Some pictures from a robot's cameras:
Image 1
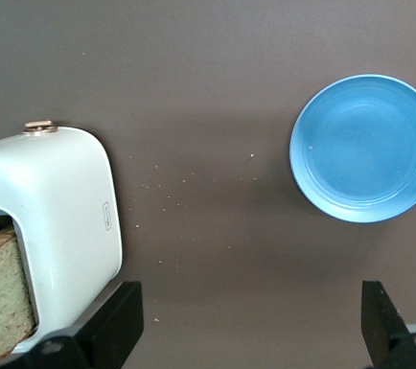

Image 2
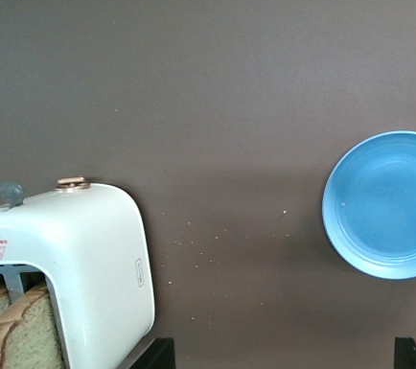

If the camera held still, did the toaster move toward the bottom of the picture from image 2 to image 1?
No
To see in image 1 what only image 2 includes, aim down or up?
Up
